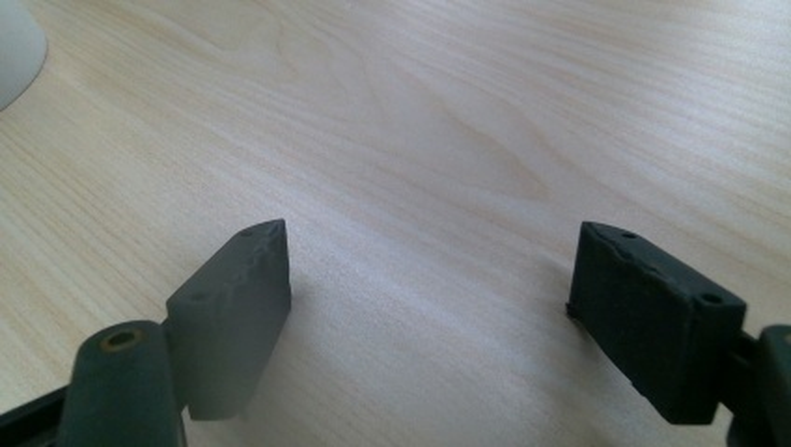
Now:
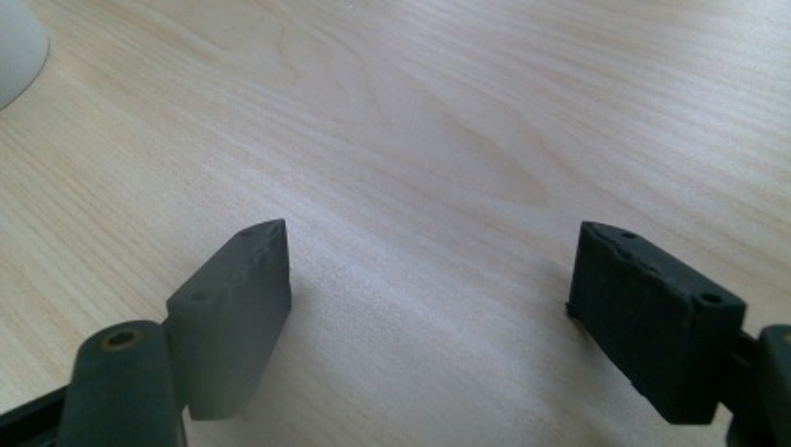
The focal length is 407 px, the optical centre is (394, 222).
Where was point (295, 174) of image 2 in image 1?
[297, 172]
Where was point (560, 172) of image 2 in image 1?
[560, 167]
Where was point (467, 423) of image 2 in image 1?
[472, 417]
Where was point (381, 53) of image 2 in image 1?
[380, 51]
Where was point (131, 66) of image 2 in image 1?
[130, 66]
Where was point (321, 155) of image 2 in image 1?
[323, 153]
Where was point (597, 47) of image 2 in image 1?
[595, 44]
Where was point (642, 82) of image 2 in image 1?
[640, 78]
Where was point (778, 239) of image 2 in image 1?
[777, 231]
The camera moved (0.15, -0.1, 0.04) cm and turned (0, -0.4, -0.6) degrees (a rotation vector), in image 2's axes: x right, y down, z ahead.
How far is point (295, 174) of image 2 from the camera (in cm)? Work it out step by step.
Match in image 1: (297, 172)
Lens distortion: small
Without the rotation = (297, 172) rotated by (0, 0.4, 0.6) degrees = (301, 171)
Parallax in x = 301 − 295 = 6 px, too small to triangulate
Depth by eye ≈ 12.6 cm
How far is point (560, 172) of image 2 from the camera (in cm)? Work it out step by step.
Match in image 1: (560, 167)
Lens distortion: small
Without the rotation = (560, 167) rotated by (0, 0.4, 0.6) degrees = (564, 169)
Parallax in x = 564 − 560 = 4 px, too small to triangulate
Depth by eye ≈ 12.5 cm
